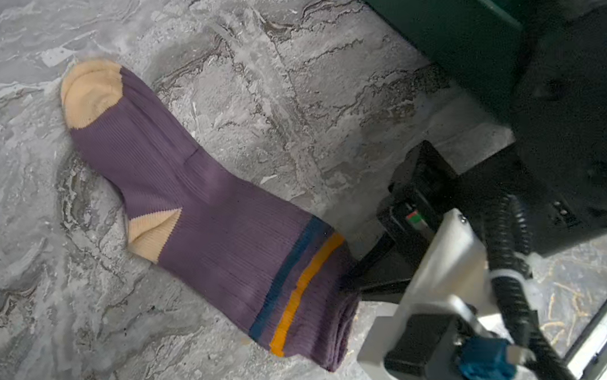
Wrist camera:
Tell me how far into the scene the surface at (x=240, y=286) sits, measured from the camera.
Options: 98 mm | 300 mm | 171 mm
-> 300 mm
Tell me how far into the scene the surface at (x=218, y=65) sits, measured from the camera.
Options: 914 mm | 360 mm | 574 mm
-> 360 mm
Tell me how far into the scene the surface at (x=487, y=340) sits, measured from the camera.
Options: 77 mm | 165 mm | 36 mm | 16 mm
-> 165 mm
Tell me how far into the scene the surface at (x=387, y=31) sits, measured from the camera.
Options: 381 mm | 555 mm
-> 381 mm
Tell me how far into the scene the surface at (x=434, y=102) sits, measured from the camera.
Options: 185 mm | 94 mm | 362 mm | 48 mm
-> 362 mm
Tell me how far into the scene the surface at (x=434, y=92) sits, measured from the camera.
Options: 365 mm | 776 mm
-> 365 mm
